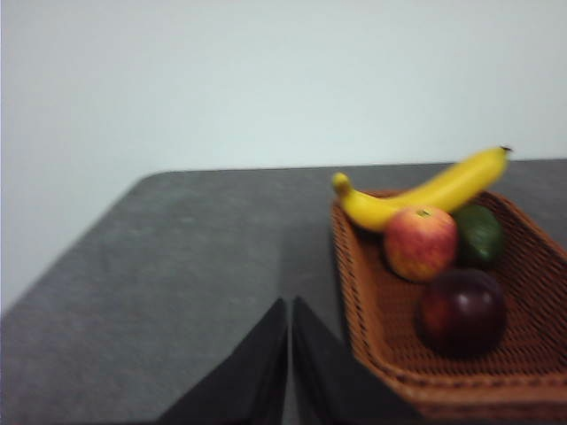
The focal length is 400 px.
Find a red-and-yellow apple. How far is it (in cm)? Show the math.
Position in the image: (421, 241)
Endpoints: (383, 243), (457, 243)
Apparent size = 457 - 383 = 74 px
True size ≈ 6.8 cm
Distance from the camera = focal length × true size / apparent size = 400 × 6.8 / 74 = 36.8 cm
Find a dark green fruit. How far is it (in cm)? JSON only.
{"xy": [478, 234], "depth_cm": 39.2}
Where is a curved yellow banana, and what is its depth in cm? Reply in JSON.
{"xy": [424, 190], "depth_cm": 44.1}
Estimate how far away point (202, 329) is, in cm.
36.3
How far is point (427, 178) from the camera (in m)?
0.684
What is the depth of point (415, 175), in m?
0.700
